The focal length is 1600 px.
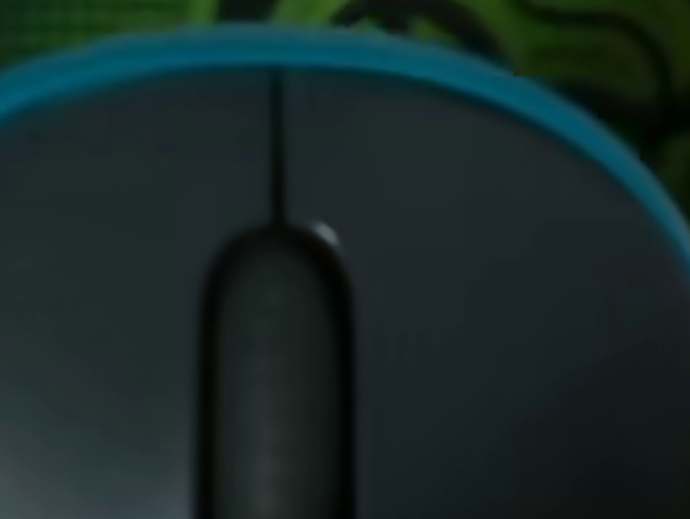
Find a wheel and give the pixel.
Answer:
(275, 422)

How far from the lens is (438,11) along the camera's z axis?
0.266 metres

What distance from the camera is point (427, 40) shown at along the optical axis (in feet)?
0.873

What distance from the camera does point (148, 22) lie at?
0.852ft

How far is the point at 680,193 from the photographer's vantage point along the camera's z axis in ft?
0.890
